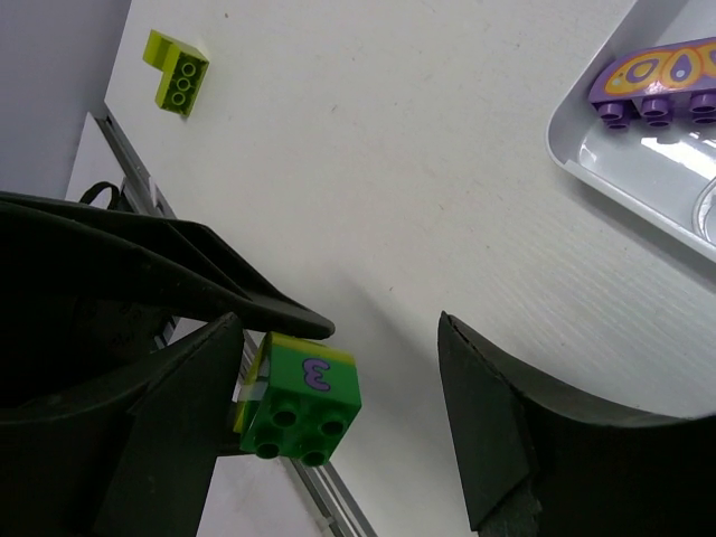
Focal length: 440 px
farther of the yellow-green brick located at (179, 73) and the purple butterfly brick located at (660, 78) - the yellow-green brick
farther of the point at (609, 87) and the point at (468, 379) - the point at (609, 87)
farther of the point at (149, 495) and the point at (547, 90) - the point at (547, 90)
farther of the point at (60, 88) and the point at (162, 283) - the point at (60, 88)
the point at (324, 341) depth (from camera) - 330 mm
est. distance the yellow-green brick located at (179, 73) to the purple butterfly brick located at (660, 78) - 427 mm
